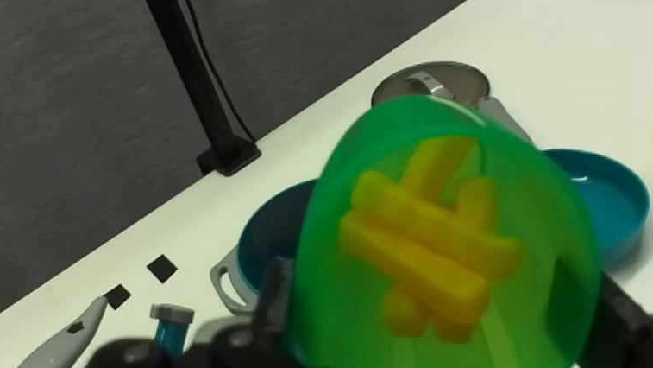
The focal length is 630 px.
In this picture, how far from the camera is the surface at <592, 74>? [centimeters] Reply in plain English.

From where the picture was taken, the surface at <592, 74> is about 59.1 centimeters away.

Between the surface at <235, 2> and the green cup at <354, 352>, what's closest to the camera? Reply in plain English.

Comparing the surface at <235, 2> with the green cup at <354, 352>, the nearer to the camera is the green cup at <354, 352>.

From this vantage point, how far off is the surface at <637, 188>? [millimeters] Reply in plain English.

Looking through the camera, the surface at <637, 188> is about 444 millimeters away.

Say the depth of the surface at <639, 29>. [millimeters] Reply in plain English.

The estimated depth of the surface at <639, 29> from the camera is 627 millimeters.

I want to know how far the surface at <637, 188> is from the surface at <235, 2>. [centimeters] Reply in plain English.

The real-world distance between the surface at <637, 188> and the surface at <235, 2> is approximately 72.5 centimeters.

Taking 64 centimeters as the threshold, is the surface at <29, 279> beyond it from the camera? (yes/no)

Yes.

